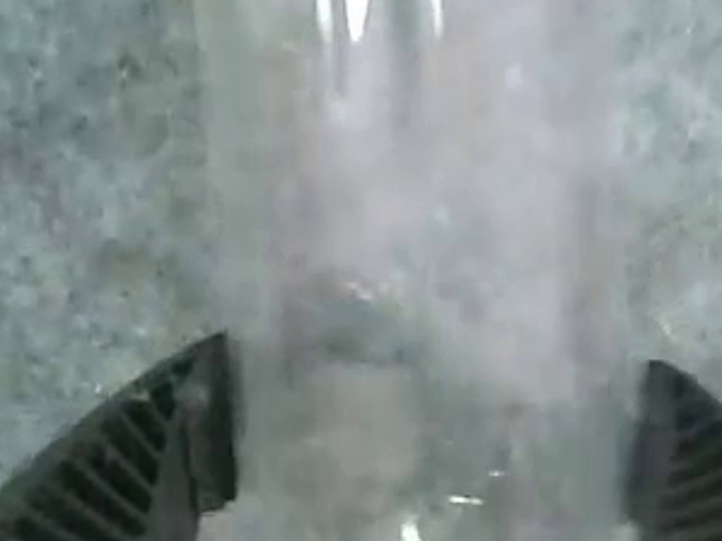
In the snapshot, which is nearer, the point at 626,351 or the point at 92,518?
the point at 92,518

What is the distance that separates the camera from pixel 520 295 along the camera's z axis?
0.418 ft

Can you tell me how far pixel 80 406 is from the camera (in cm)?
14.0

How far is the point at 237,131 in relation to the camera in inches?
5.06

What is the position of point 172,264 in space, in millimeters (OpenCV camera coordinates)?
(-24, -1, 137)

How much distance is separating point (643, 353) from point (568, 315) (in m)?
0.019

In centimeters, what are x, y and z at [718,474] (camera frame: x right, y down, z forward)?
(3.5, 2.0, 10.9)

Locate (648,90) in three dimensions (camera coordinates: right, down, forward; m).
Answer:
(0.037, -0.023, 0.138)

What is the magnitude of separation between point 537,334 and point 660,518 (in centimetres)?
3.0

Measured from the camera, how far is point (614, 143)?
138 millimetres

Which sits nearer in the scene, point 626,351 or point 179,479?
point 179,479

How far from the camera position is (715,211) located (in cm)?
14.1

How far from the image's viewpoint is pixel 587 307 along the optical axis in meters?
0.132

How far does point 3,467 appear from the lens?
5.57 inches

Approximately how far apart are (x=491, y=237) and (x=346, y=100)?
0.076ft

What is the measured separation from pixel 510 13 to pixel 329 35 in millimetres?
21

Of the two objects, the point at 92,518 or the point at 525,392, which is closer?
the point at 92,518

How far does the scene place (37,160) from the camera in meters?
0.133

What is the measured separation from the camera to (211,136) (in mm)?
133
